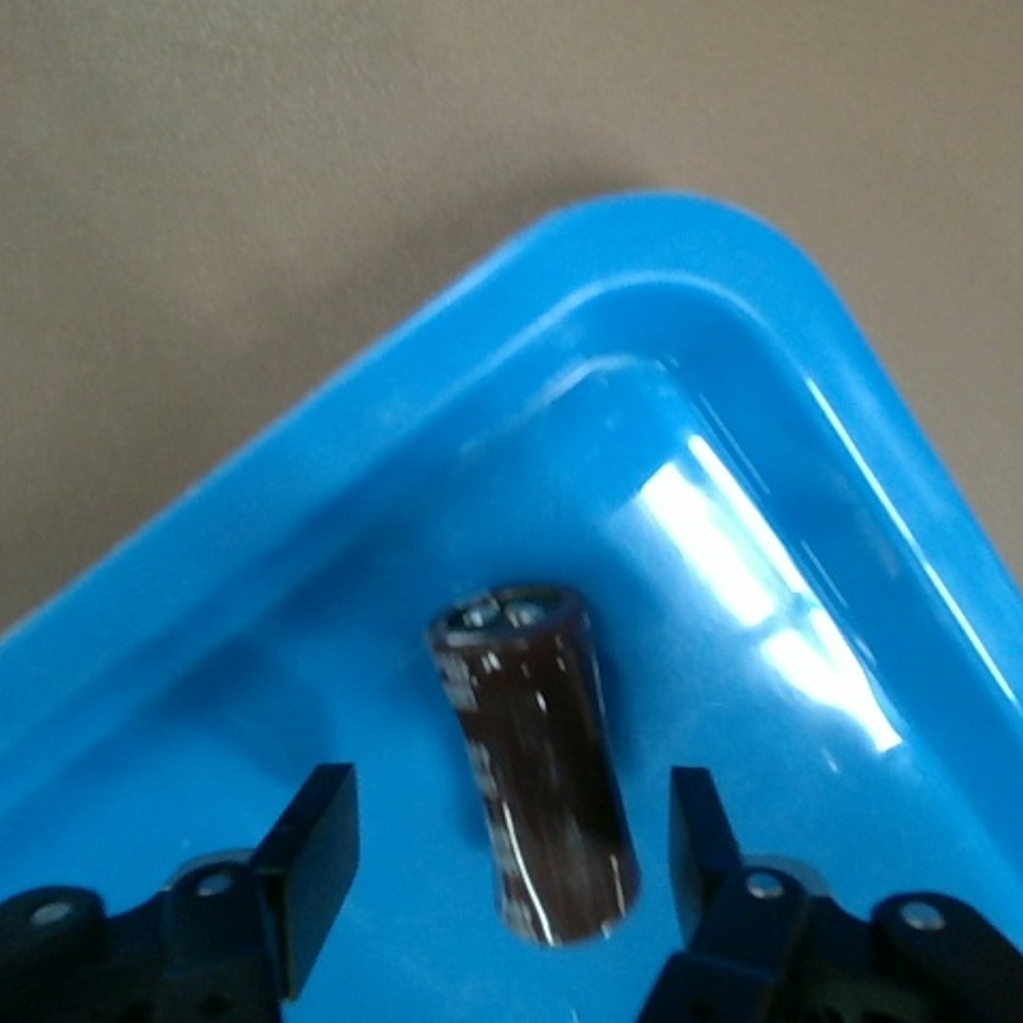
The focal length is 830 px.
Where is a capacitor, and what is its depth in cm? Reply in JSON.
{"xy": [536, 770], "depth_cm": 14.2}
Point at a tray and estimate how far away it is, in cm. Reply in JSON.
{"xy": [898, 555], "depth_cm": 13.9}
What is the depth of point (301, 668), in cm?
16.0
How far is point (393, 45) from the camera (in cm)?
14.1
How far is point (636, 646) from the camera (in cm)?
16.7
